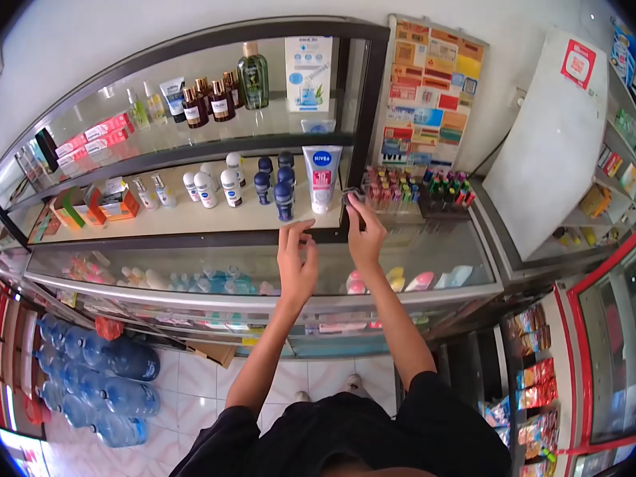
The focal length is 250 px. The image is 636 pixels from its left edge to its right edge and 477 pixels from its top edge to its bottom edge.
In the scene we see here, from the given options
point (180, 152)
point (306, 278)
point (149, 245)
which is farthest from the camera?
point (149, 245)

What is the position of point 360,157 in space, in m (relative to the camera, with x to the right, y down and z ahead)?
(0.118, -0.229, 0.654)

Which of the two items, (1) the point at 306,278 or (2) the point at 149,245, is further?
(2) the point at 149,245

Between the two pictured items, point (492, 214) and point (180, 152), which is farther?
point (492, 214)

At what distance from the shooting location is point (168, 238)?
0.600 metres

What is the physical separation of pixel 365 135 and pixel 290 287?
45.3 cm

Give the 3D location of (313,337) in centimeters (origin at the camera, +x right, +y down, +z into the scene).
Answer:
(-2.2, 46.8, 109.4)

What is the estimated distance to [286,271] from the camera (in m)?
0.387

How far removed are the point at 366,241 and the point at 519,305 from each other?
4.234 ft

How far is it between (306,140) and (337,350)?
109.6 cm

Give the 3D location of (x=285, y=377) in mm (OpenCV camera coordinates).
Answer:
(-191, 803, 1246)

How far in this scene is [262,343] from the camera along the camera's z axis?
0.382m

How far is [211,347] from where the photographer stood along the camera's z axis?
3.650 ft

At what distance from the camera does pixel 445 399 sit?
2.350 feet

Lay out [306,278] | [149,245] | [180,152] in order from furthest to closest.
[149,245], [180,152], [306,278]

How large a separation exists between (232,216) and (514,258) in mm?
817

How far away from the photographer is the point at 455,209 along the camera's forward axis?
634 mm

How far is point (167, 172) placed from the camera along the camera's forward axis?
26.79 inches

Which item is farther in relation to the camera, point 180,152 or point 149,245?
point 149,245

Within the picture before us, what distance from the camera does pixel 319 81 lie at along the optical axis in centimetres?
37.6

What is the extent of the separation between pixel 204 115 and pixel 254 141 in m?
0.138

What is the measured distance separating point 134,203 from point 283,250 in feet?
1.645

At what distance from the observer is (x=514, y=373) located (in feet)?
1.541
